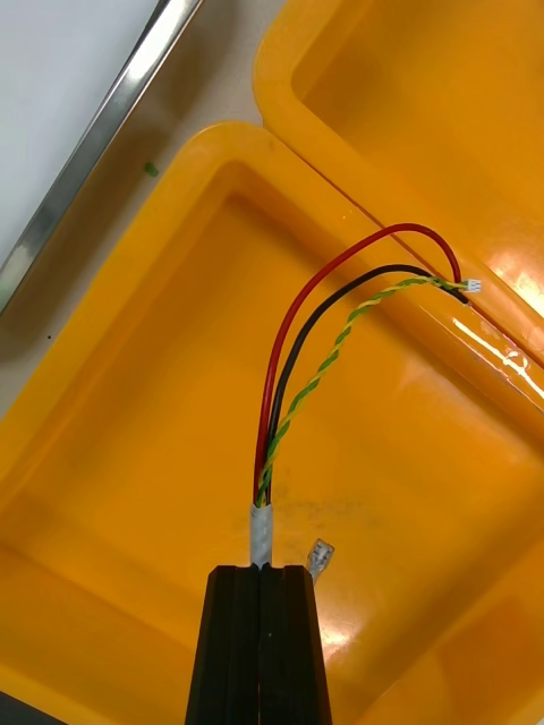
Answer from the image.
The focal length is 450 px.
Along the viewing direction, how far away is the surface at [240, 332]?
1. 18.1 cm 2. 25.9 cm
2. 25.9 cm
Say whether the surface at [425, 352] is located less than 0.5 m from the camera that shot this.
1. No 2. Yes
2. Yes
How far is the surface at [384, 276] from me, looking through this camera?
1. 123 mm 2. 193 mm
2. 193 mm
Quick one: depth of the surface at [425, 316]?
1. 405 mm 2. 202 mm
2. 202 mm
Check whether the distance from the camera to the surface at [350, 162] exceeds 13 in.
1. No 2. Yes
1. No
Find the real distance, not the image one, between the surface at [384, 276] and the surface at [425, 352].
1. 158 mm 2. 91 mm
2. 91 mm
